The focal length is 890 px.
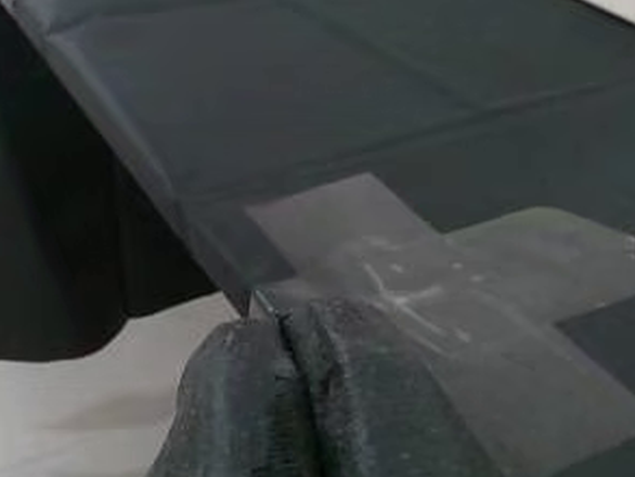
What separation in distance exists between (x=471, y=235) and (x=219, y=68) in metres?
0.17

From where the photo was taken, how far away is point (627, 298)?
0.908 feet

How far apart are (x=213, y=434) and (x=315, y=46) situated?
1.270 feet

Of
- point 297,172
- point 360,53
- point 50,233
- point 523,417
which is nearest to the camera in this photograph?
point 523,417

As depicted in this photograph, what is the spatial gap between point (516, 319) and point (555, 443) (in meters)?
0.05

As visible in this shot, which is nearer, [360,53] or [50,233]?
[360,53]

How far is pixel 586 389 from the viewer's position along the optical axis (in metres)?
0.24

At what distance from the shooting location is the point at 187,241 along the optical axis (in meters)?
0.32

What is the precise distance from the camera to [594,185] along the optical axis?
1.094 ft

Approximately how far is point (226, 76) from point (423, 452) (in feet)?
1.18

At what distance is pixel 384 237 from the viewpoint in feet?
1.00

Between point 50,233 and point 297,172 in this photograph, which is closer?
point 297,172

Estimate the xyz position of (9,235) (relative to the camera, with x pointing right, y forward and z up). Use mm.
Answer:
(-289, 813, 3)

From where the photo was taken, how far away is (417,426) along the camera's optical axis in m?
0.07

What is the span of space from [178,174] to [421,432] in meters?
0.28

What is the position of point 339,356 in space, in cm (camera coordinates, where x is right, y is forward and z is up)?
(0.2, 8.1, -1.1)

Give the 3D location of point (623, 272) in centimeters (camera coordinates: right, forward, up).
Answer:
(9.6, 28.8, -1.1)

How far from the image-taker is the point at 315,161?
34.9 cm

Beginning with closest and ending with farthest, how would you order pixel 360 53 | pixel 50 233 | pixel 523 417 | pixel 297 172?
pixel 523 417
pixel 297 172
pixel 360 53
pixel 50 233

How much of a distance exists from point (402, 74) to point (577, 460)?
0.771 feet

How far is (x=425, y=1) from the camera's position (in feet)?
1.63

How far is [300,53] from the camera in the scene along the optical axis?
43.7 cm

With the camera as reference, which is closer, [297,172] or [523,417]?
[523,417]
